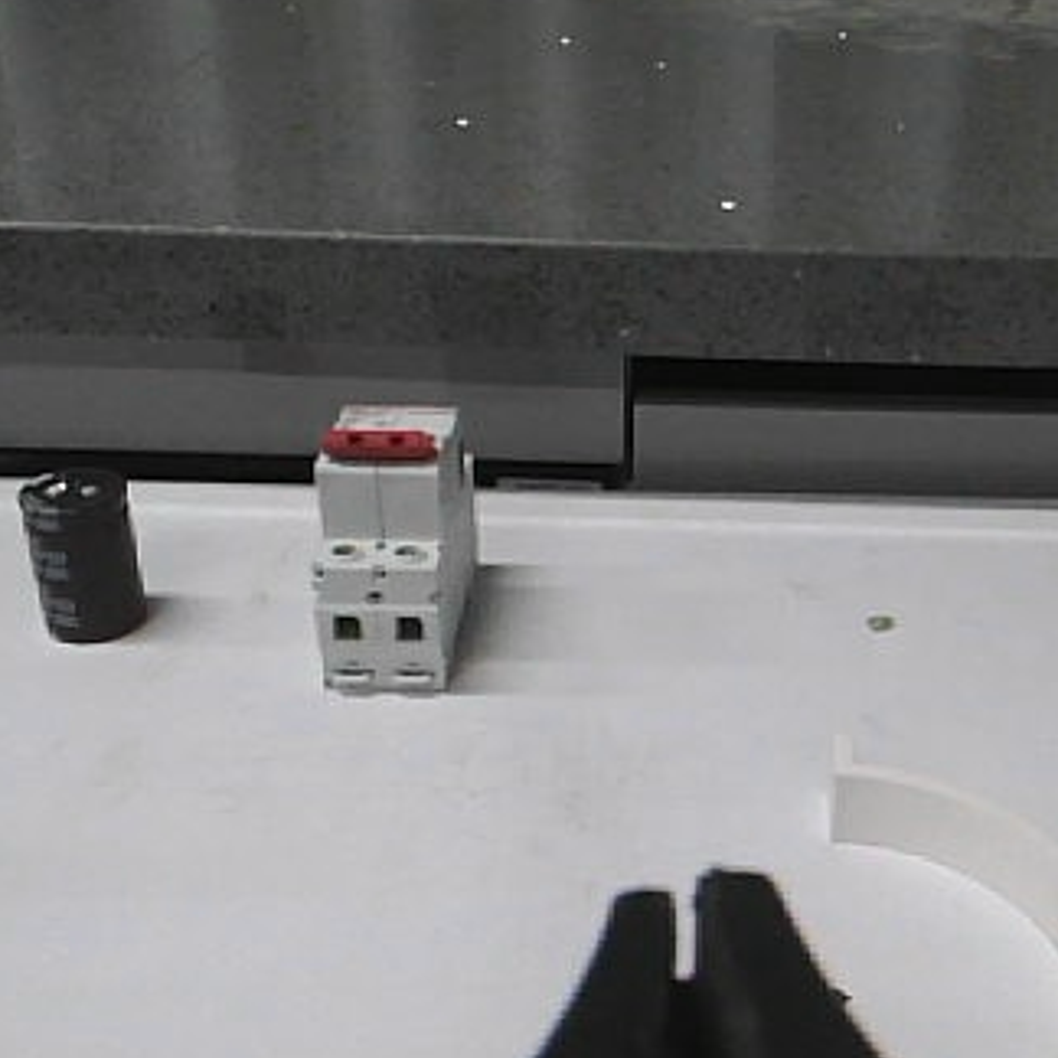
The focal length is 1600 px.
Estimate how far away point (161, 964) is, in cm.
36.9
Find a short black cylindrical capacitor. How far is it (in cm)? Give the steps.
Pixel: (76, 507)
Edge pixels: (68, 468), (96, 642)
Size in pixels = sqrt((96 - 68)^2 + (642 - 468)^2) = 176 px
True size: about 5.3 cm
Depth = focal length * true size / size in pixels = 1600 * 5.3 / 176 = 48.2 cm
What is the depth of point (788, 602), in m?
0.519
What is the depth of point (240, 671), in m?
0.477
